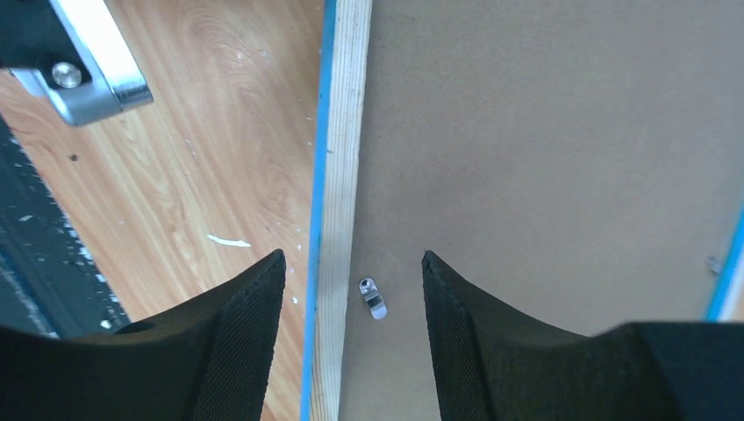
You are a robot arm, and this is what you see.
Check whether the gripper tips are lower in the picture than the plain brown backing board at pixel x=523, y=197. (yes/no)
yes
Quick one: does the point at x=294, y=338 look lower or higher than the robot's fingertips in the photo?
lower
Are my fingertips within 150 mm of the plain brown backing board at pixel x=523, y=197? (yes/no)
yes
